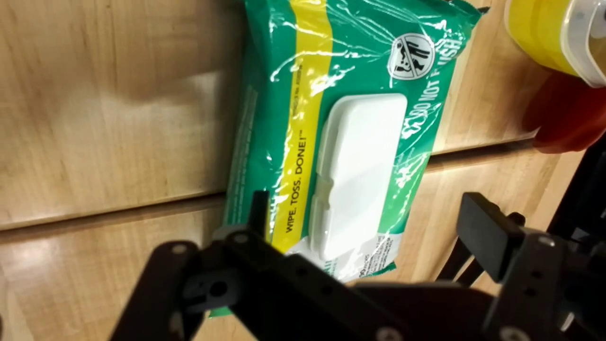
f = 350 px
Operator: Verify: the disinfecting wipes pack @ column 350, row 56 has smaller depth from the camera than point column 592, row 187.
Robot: yes
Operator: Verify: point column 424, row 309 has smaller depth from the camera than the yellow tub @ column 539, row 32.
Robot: yes
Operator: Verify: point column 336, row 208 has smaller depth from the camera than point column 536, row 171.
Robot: yes
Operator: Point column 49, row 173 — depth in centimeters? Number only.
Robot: 19.5
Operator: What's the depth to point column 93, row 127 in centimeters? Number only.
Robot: 19.4
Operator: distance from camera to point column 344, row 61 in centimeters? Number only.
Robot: 18.6
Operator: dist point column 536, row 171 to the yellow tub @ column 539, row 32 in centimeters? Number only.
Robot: 21.2
